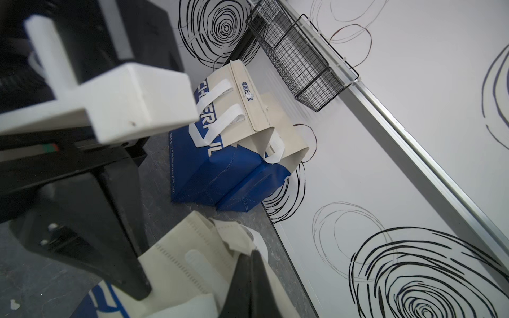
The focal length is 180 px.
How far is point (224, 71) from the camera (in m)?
0.385
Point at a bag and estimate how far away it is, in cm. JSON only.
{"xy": [211, 162], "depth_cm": 31.0}
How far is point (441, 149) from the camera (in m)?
0.384
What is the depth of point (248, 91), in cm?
34.3
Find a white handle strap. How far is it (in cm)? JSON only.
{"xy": [234, 115], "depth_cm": 29.6}
